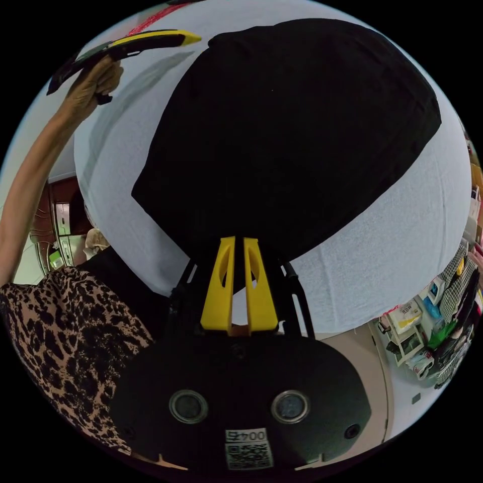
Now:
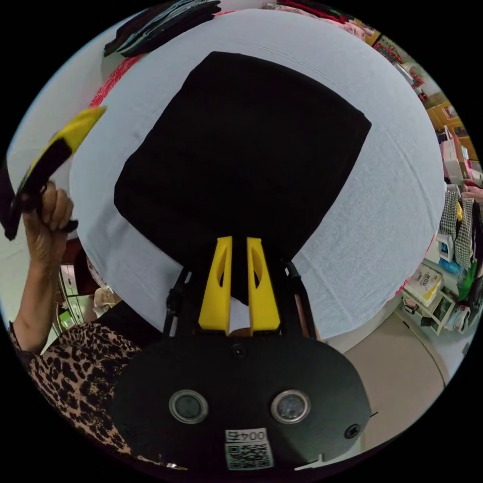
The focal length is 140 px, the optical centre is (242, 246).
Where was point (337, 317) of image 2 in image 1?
[326, 317]
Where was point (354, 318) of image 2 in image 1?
[340, 323]
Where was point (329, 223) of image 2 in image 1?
[356, 224]
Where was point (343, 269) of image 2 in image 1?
[350, 275]
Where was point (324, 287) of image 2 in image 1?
[326, 285]
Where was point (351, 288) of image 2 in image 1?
[350, 295]
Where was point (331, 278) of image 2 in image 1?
[336, 280]
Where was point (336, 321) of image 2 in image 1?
[323, 321]
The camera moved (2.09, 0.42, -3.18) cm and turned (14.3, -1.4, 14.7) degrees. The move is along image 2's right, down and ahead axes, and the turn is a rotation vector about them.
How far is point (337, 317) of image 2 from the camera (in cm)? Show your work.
In image 1: (326, 317)
Lens distortion: too large to triangulate
Depth by eye ≈ 22.3 cm
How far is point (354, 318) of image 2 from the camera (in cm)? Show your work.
In image 1: (340, 323)
Lens distortion: too large to triangulate
Depth by eye ≈ 21.8 cm
